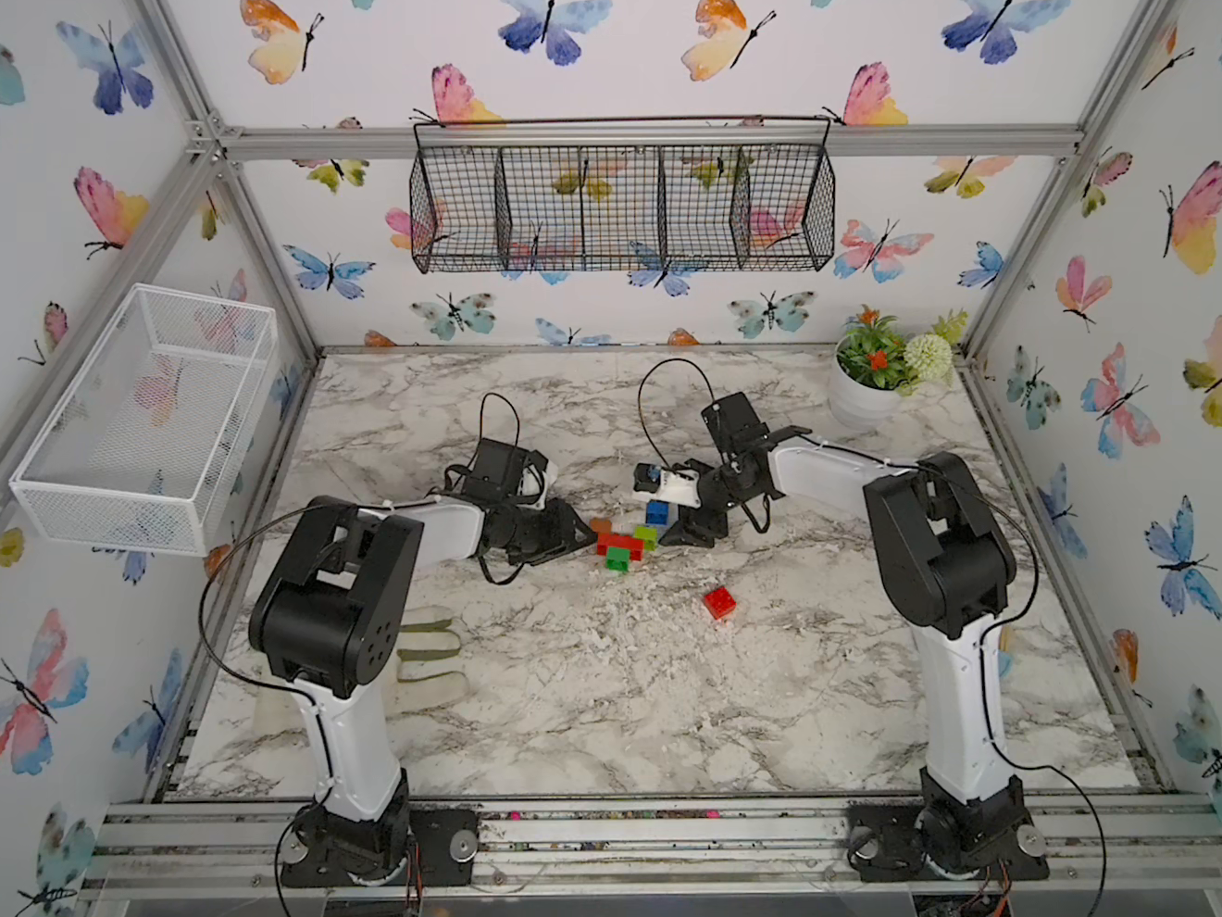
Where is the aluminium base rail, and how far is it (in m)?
(143, 851), 0.761 m
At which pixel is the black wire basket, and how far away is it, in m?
(517, 194), 1.002 m
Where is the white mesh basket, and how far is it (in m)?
(158, 420), 0.880 m
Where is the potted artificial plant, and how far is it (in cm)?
(877, 362), 100.3 cm
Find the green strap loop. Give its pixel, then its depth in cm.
(421, 653), 89.0 cm
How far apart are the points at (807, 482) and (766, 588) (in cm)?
28.4
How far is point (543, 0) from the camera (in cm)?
84.0
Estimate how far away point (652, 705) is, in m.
0.854
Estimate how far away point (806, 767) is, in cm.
81.1
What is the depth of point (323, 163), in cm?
100.2
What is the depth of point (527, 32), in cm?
87.1
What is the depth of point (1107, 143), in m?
0.936
